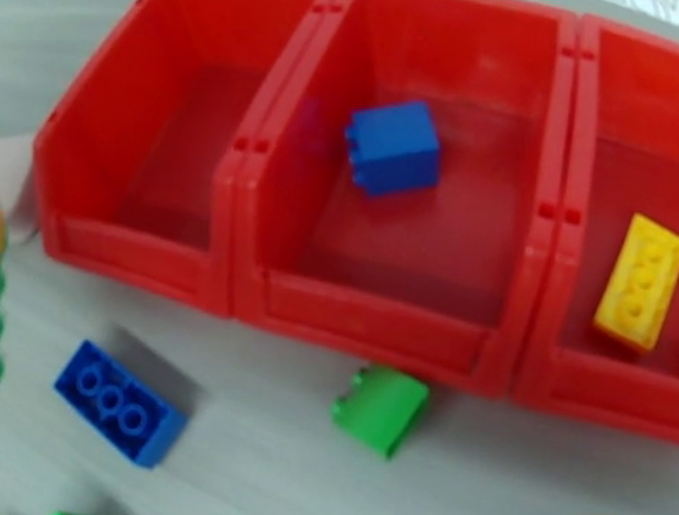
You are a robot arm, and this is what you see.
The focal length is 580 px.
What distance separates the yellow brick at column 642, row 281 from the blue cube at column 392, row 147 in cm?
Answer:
14
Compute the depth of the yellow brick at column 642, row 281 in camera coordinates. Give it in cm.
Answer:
24
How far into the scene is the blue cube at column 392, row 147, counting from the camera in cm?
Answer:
27
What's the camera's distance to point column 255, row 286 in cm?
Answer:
23
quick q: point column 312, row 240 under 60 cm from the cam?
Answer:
Yes
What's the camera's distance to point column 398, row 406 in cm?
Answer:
22
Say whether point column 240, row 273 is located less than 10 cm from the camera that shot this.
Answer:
No
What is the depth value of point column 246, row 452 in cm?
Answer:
25
